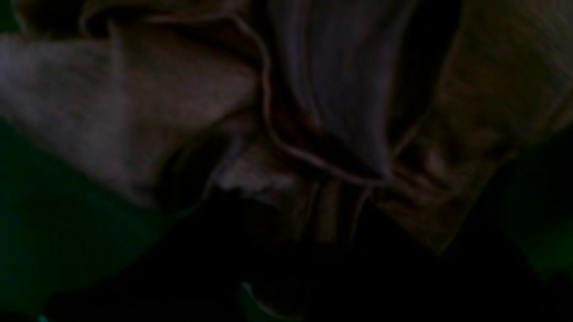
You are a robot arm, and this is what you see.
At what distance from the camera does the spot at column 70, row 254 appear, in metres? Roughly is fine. 0.15m.
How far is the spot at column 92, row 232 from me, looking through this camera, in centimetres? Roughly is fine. 14cm.
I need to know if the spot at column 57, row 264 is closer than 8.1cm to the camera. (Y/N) N.
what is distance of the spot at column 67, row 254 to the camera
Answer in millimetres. 150mm.
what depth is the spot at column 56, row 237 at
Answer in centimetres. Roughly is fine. 14cm.
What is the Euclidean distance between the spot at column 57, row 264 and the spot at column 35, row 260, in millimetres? 12mm.
